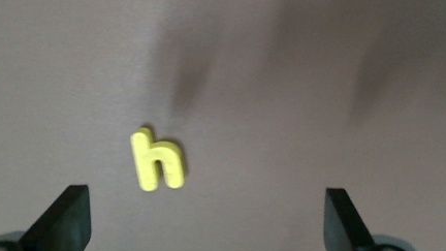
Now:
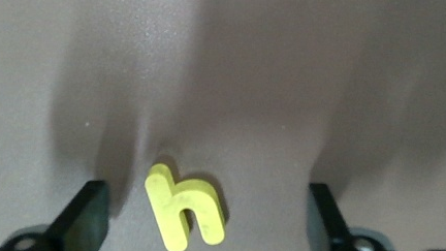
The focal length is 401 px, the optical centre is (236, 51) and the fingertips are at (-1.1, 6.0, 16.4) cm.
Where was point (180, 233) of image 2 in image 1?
[151, 177]
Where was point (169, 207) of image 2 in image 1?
[146, 157]
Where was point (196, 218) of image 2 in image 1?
[165, 167]
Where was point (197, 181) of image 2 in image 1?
[169, 143]
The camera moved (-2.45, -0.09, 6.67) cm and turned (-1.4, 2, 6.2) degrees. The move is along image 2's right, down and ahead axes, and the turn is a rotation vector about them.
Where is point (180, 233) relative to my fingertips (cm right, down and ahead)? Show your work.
Same point in image 1: (151, 177)
Lens distortion: small
Without the rotation = (151, 177) rotated by (1.4, -2, -6.2) degrees = (151, 176)
Parallax in y = 176 − 233 = -57 px
Pixels from centre = 176 − 51 = 125 px
Depth = (focal length × move down − pixels from centre × move ahead) / parallax = (401 × (-0.09) − 125 × 6.67) / (-57) = (-36.09 − 833.75) / (-57) = -869.84 / (-57) = 15.3 cm
Right of the camera = (x − centre x) × depth / focal length = (180 − 236) × 15.3 / 401 = -2.1 cm
Down from the camera = (y − centre y) × depth / focal length = (233 − 51) × 15.3 / 401 = 6.9 cm
From the fingertips = (right, down, depth) − fingertips = (-2.1, 6.9, 15.3) − (-1.1, 6.0, 16.4) = (-1.0, 0.9, -1.1) cm
Between the fingers? yes
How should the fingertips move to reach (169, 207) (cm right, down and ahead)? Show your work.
Same point in image 1: (146, 157)
Lens distortion: small
Without the rotation = (146, 157) rotated by (1.4, -2, -6.2) degrees = (143, 157)
Parallax in y = 157 − 207 = -50 px
Pixels from centre = 157 − 51 = 106 px
Depth = (focal length × move down − pixels from centre × move ahead) / parallax = (401 × (-0.09) − 106 × 6.67) / (-50) = (-36.09 − 707.02) / (-50) = -743.11 / (-50) = 14.9 cm
Right of the camera = (x − centre x) × depth / focal length = (169 − 236) × 14.9 / 401 = -2.5 cm
Down from the camera = (y − centre y) × depth / focal length = (207 − 51) × 14.9 / 401 = 5.8 cm
From the fingertips = (right, down, depth) − fingertips = (-2.5, 5.8, 14.9) − (-1.1, 6.0, 16.4) = (-1.4, -0.2, -1.5) cm
Between the fingers? yes
